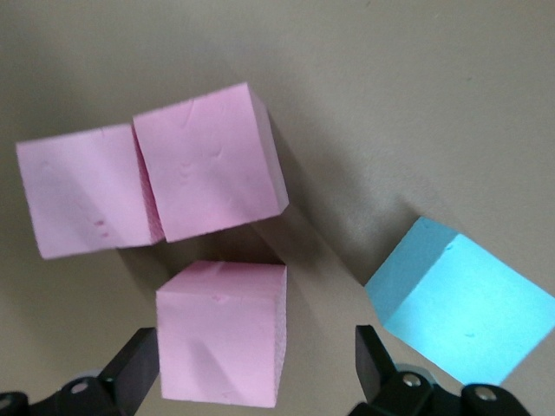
Input: To get to the pink foam cube at (85,178), does the pink block at (222,337) need to travel up or down in the frame?
Output: Up.
Input: Does the pink foam cube at (85,178) have to shift right or left so it's in the horizontal middle of the photo?
Output: Right.
Input: Determine if the pink block at (222,337) sits right or left of the pink foam cube at (85,178) in the picture.
Output: Right.
Input: If the robot picked up the pink foam cube at (85,178) and carried it over to the light blue block at (442,294), would it move up or down in the image?
Output: Down.
